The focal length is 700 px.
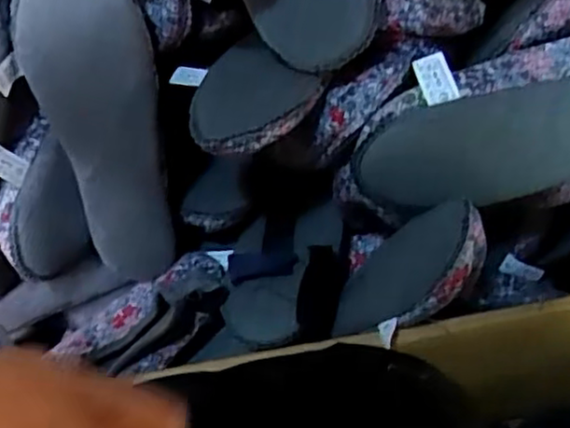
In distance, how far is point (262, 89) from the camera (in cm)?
47.9

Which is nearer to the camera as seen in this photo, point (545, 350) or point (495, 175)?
point (495, 175)

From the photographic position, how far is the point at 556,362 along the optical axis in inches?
22.79

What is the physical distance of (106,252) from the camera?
0.548 meters

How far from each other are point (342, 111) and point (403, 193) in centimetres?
7.4

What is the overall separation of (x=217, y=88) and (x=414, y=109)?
0.452 ft

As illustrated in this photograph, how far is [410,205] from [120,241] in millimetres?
223

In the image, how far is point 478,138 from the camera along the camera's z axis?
464mm

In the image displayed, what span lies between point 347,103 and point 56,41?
201mm

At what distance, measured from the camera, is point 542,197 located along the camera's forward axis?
21.32 inches

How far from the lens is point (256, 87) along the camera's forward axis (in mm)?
483

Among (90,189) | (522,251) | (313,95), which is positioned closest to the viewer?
(313,95)

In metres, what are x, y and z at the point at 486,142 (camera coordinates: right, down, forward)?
(0.132, -0.047, 0.466)

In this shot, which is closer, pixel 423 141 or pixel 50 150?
pixel 423 141

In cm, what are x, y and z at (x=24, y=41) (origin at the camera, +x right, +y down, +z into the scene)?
(-17.6, -11.7, 46.3)

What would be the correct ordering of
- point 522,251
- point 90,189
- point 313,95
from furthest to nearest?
point 522,251
point 90,189
point 313,95

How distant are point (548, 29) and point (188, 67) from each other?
252 mm

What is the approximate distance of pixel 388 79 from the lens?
0.473m

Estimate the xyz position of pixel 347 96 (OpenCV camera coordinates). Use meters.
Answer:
(0.042, -0.079, 0.475)

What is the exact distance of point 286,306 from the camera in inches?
21.30

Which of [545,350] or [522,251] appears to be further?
[522,251]

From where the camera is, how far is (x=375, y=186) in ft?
1.632

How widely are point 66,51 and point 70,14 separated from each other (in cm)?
2.5
